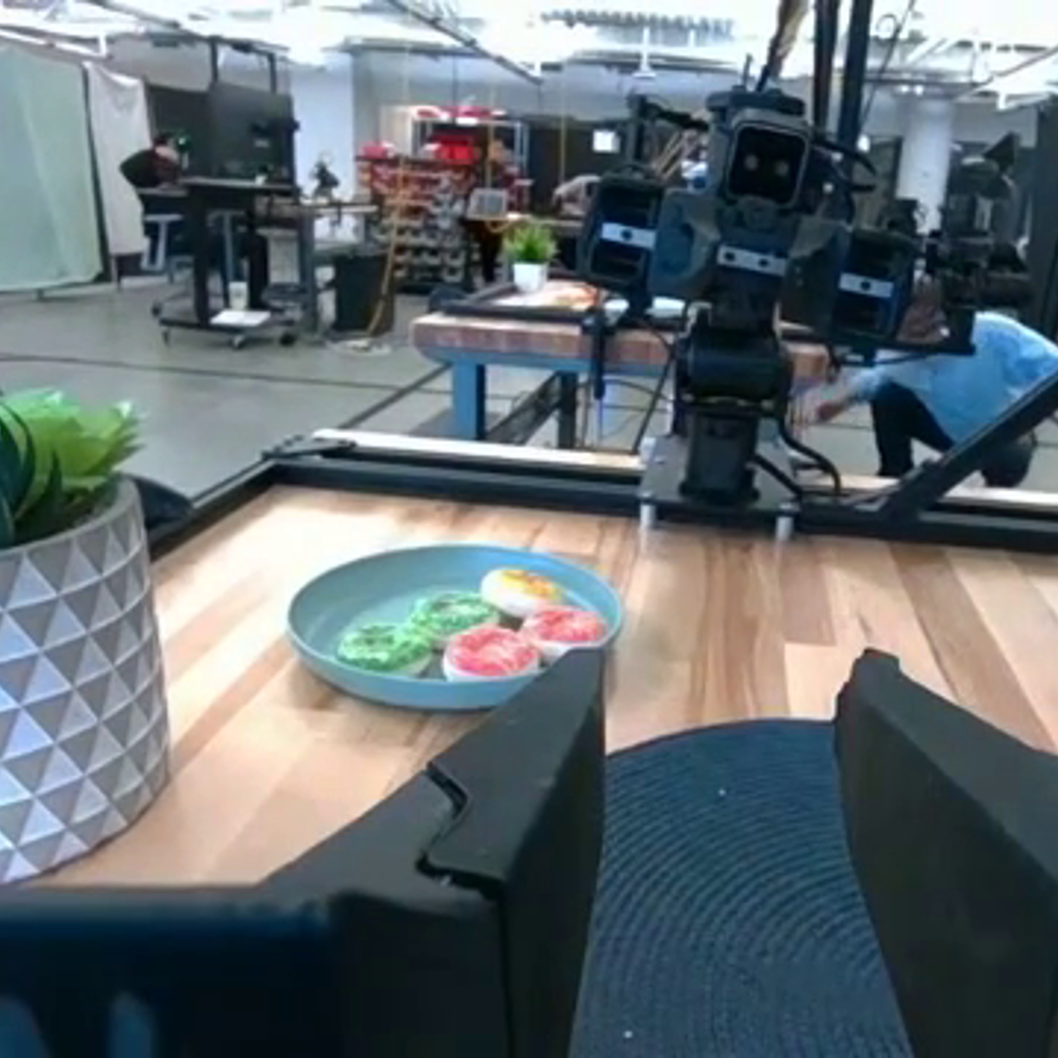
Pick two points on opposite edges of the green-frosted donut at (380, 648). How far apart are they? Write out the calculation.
Real size: about 4.9 cm
Opposite edges: (340, 644), (430, 652)
Apparent size = sqrt((430 - 340)^2 + (652 - 644)^2) = 90 px
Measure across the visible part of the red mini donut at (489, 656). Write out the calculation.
Real size: about 4.8 cm
Opposite edges: (445, 653), (539, 653)
Apparent size = 539 - 445 = 94 px
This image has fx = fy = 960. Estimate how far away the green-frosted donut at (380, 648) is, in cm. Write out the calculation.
Distance from the camera = focal length * real size / apparent size = 960 * 4.9 / 90 = 52.3 cm
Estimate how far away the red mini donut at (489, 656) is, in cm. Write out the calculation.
Distance from the camera = focal length * real size / apparent size = 960 * 4.8 / 94 = 49.0 cm
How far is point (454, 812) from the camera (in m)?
0.067
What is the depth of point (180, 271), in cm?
532.1
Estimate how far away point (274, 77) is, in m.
4.974
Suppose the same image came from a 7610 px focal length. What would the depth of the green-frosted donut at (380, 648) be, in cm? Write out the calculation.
Distance from the camera = focal length * real size / apparent size = 7610 * 4.9 / 90 = 414.3 cm
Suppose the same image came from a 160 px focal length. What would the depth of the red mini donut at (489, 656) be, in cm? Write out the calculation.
Distance from the camera = focal length * real size / apparent size = 160 * 4.8 / 94 = 8.2 cm
